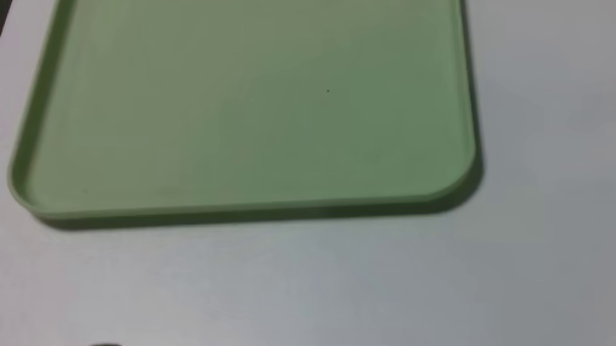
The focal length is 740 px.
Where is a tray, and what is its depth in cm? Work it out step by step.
Position in the image: (244, 60)
Endpoints: (39, 71), (468, 71)
Apparent span = 468 - 39 = 429 px
Actual span ≈ 27.6 cm
Depth = focal length · actual span / apparent span = 740 · 27.6 / 429 = 47.6 cm
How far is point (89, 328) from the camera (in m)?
0.39
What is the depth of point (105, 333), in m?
0.39
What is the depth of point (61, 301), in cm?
40.0
